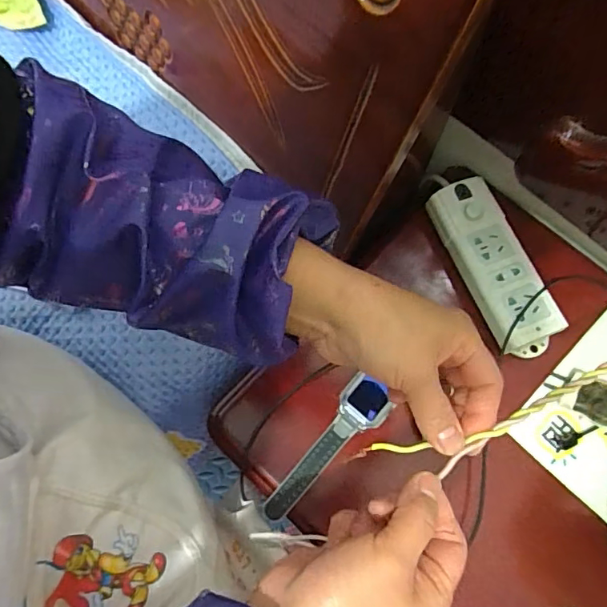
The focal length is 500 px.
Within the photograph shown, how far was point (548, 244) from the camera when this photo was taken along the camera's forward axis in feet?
1.578

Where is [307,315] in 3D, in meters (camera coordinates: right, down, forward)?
(0.002, 0.007, 0.274)

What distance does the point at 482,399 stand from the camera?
28.3 cm

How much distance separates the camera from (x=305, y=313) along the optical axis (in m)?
0.274

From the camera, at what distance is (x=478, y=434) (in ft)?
0.910

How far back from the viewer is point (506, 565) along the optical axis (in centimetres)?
45.7

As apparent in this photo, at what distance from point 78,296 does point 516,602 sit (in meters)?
0.434

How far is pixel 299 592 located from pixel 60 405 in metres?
0.216

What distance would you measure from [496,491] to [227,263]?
1.297 ft

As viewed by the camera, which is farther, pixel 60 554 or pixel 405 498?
pixel 60 554

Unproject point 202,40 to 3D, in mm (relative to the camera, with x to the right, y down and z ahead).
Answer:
(-133, -344, 654)

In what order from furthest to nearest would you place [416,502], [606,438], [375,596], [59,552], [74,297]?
[606,438]
[59,552]
[74,297]
[416,502]
[375,596]

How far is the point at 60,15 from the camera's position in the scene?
531mm

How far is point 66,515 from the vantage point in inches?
13.05

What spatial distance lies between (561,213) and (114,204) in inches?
15.72

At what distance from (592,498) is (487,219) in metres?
0.258

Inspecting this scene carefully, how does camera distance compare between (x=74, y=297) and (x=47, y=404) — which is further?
(x=47, y=404)

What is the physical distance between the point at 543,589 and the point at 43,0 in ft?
2.459

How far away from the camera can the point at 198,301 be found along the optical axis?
0.266m

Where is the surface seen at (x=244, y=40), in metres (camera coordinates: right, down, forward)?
(-0.044, -0.196, 0.373)

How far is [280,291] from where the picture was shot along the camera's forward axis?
25.4 centimetres

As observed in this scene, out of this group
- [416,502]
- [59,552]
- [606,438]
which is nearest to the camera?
[416,502]
